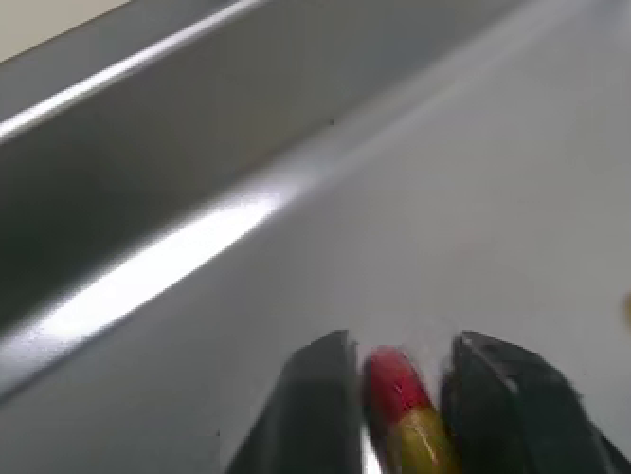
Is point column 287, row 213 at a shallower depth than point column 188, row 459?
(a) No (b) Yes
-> (a)
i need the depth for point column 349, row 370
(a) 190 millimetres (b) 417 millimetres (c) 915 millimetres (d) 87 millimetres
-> (d)
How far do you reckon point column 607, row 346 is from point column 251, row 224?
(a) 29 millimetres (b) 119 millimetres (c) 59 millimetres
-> (c)
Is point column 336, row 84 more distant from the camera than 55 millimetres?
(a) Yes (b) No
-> (a)
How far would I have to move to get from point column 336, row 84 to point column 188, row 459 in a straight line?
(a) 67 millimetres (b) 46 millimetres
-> (a)
